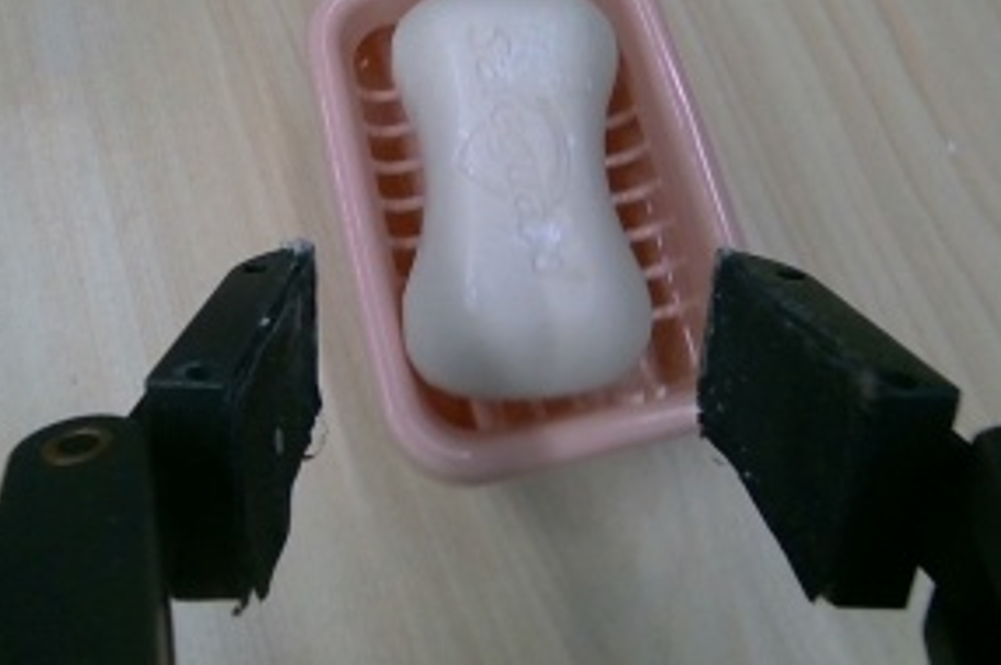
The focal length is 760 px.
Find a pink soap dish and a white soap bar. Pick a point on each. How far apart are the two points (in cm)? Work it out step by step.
Pink soap dish: at (477, 442), depth ≈ 14.9 cm
White soap bar: at (526, 313), depth ≈ 14.2 cm
Difference in the image plane ≈ 2.7 cm
Depth difference = 14.9 - 14.2 = 0.7 cm
Total distance = √(difference in the image plane² + depth difference²) = √(2.7² + 0.7²) = 2.8 cm
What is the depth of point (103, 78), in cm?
20.7
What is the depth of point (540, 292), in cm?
14.2
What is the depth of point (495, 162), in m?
0.149
